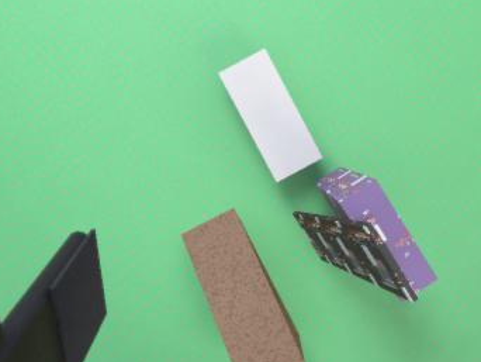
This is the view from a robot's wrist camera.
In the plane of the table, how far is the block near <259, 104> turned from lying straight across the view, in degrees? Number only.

62

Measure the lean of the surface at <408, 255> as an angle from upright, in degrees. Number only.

90

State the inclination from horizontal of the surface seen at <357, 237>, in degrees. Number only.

78

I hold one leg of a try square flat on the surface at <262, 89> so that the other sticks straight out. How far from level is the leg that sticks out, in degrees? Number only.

90

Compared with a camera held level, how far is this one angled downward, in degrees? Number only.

84

